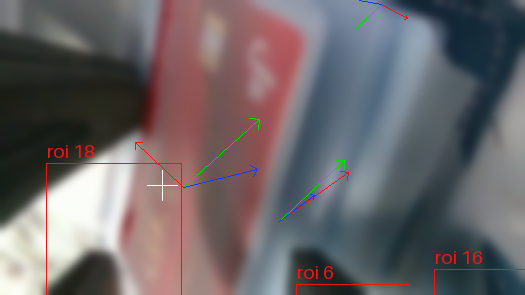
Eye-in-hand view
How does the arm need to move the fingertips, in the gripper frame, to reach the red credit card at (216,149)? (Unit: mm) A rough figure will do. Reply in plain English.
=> In gripper coordinates, the offset from the fingertips to the red credit card at (216,149) is 1 millimetre right, 14 millimetres up and 22 millimetres forward.
